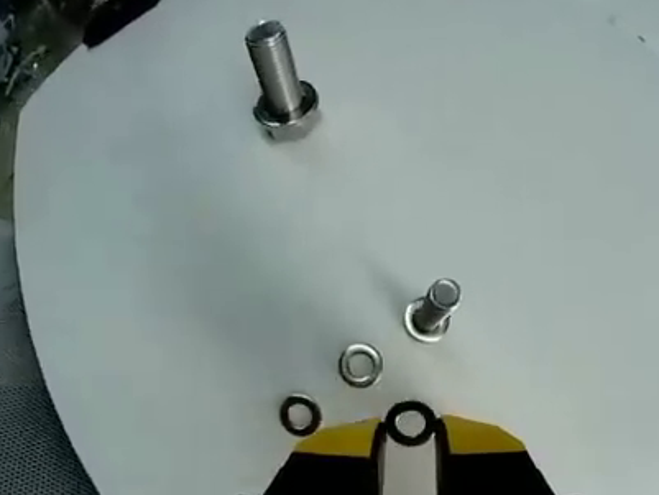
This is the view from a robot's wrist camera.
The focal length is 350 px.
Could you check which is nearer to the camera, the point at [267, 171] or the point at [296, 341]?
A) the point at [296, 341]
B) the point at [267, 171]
A
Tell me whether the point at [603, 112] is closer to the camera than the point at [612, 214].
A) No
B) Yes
A
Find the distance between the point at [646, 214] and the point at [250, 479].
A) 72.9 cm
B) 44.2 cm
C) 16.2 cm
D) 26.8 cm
D
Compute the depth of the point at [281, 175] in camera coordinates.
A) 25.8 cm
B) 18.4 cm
B
